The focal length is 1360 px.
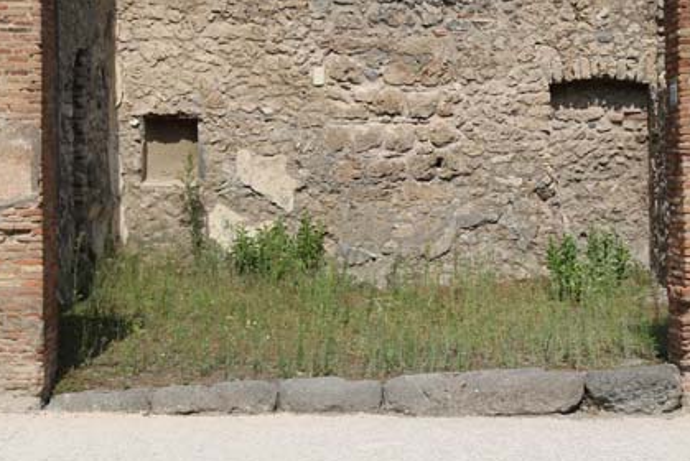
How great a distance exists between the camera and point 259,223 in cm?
1211

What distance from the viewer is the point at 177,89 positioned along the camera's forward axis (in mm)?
12145

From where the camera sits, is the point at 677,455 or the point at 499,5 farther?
the point at 499,5

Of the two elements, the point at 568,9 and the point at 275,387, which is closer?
the point at 275,387

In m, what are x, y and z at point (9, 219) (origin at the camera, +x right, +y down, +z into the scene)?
(-1.71, -0.06, 7.01)

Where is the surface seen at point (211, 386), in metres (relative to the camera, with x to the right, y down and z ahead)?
(-0.68, 0.80, 7.04)

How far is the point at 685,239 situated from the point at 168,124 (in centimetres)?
636

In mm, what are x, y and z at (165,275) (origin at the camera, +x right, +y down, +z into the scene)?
(-1393, 350, 10648)

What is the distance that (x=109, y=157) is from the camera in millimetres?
11843

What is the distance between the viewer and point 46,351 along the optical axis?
7063mm

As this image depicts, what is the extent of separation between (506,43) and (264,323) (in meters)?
4.40

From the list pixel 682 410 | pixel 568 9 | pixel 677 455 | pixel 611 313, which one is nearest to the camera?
pixel 677 455

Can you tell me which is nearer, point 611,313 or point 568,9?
point 611,313

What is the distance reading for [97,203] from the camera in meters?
11.3

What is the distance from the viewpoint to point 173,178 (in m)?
12.3

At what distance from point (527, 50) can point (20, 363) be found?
20.9 feet

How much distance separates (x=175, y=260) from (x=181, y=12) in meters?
2.26

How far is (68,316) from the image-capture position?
8.75 m

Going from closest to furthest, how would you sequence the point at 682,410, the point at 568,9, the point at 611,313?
the point at 682,410 → the point at 611,313 → the point at 568,9

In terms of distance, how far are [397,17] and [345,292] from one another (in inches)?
115

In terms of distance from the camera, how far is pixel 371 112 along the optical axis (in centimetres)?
1202

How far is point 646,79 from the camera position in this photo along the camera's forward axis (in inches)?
468

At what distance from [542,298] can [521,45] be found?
9.48 feet
